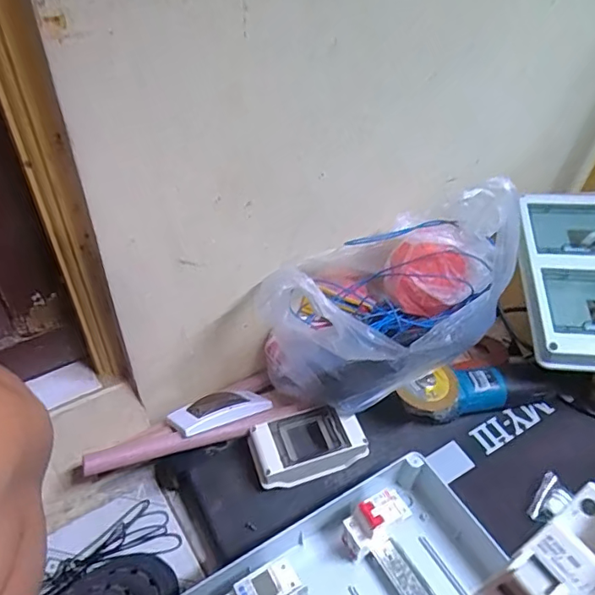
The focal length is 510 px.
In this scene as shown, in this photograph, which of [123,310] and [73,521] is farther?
[73,521]

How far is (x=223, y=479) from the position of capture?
0.71m

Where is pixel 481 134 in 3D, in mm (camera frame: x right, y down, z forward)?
(282, -249, 783)

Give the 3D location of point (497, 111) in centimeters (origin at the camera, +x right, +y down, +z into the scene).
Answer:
(30.2, -28.0, 77.0)

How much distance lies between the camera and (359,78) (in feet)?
1.89

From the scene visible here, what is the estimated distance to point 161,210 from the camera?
1.727ft

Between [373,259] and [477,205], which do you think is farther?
[373,259]

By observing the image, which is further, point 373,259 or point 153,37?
point 373,259

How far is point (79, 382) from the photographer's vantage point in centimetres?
68.1

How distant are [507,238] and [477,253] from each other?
0.148 ft

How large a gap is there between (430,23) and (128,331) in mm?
510

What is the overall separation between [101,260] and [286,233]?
243 mm

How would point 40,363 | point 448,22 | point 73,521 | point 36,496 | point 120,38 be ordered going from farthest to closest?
point 73,521 → point 40,363 → point 448,22 → point 120,38 → point 36,496

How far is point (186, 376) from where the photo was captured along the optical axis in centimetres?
72.5

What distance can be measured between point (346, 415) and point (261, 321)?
7.03 inches

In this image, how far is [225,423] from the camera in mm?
701

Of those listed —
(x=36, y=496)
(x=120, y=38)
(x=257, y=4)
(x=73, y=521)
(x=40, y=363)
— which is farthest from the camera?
(x=73, y=521)

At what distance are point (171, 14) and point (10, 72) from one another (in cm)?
15.9

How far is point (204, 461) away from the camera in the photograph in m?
0.71

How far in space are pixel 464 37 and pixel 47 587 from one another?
33.63 inches

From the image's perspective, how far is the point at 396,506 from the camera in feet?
1.98

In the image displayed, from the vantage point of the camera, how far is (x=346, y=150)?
2.053ft

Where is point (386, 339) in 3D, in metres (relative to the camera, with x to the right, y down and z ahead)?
(0.103, 0.048, 0.588)
